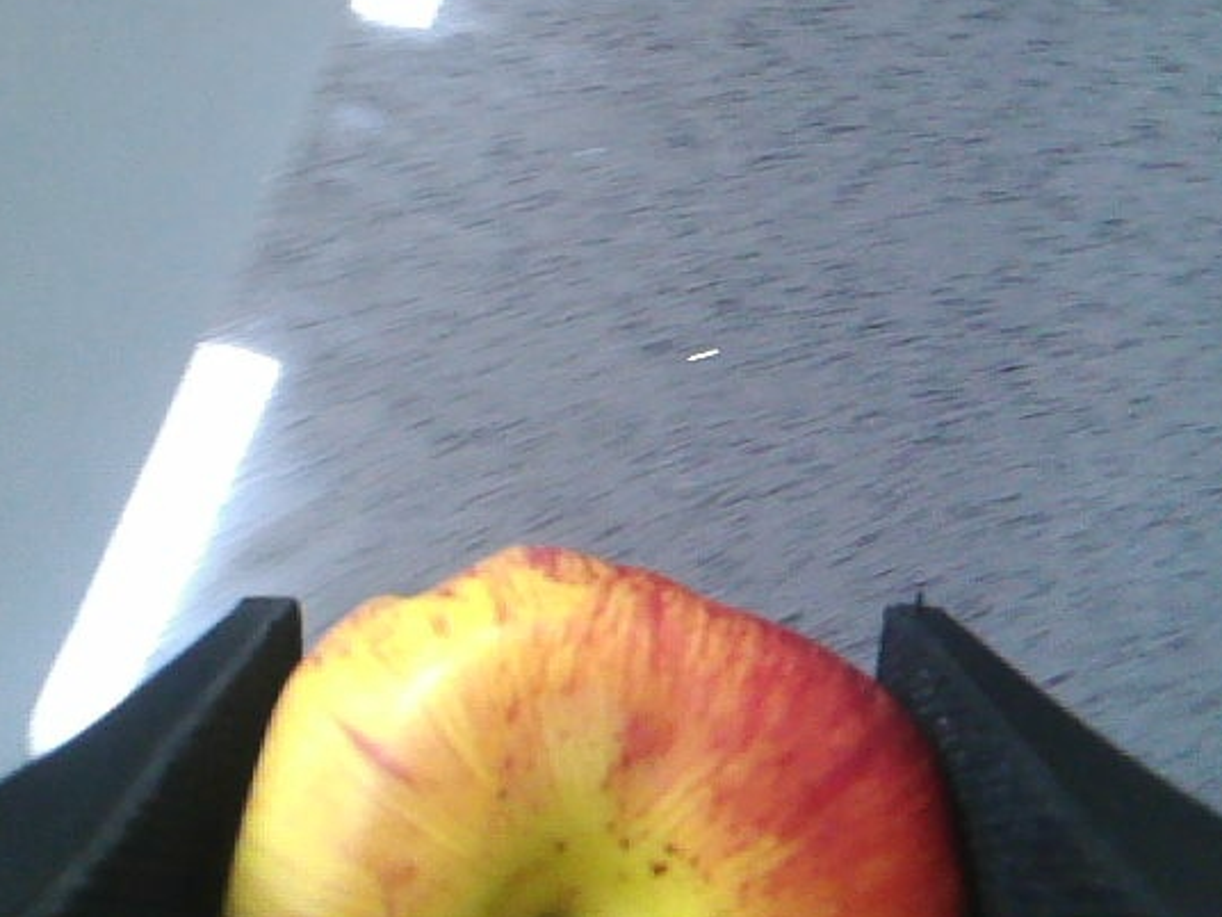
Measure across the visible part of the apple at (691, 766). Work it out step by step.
Real size ≈ 5.3 cm
Edges: (258, 766), (935, 766)
Apparent size = 935 − 258 = 677 px
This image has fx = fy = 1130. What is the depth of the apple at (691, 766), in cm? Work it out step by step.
Distance = focal length × real size ÷ apparent size = 1130 × 5.3 ÷ 677 = 8.8 cm
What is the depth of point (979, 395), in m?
0.266
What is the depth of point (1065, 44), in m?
0.310
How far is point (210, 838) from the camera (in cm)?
7.3
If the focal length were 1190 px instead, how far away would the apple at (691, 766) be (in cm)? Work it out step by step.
Distance = focal length × real size ÷ apparent size = 1190 × 5.3 ÷ 677 = 9.3 cm
